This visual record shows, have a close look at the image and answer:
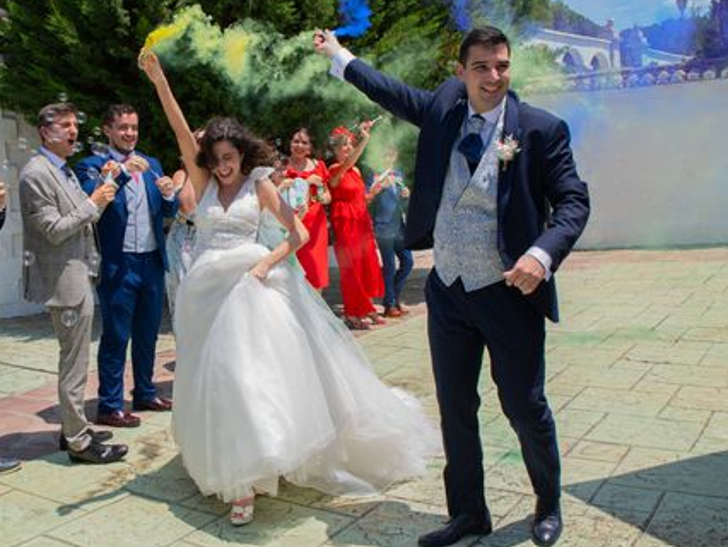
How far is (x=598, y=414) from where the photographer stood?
220 inches

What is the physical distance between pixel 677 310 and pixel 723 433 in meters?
4.19

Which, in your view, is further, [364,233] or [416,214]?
[364,233]

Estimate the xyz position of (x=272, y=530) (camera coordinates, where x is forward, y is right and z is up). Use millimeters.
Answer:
(3950, -447, -1256)

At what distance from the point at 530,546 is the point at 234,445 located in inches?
57.0

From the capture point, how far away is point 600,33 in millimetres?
15728

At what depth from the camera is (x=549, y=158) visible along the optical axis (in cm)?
355

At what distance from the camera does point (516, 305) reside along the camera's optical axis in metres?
3.58

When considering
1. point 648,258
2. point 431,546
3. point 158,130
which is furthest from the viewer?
point 648,258

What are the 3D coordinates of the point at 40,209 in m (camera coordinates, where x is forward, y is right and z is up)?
(4.76, -1.95, 0.39)

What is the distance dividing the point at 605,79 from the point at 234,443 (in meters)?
12.9

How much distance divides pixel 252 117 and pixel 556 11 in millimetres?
9593

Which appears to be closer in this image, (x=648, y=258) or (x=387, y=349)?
(x=387, y=349)

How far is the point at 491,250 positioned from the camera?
3.57 metres

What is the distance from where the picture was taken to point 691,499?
4149 millimetres

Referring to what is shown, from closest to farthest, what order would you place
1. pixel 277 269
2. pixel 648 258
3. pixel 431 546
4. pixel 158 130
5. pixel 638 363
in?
1. pixel 431 546
2. pixel 277 269
3. pixel 638 363
4. pixel 158 130
5. pixel 648 258

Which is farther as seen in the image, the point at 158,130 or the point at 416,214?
the point at 158,130

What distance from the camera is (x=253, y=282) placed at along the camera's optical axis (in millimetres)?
4256

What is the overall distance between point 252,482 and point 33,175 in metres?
2.33

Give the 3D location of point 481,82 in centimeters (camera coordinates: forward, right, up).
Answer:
(358, 50, 82)

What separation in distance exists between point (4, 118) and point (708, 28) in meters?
12.2

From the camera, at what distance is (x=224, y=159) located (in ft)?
14.4

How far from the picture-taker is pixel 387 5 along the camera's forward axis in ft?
29.4
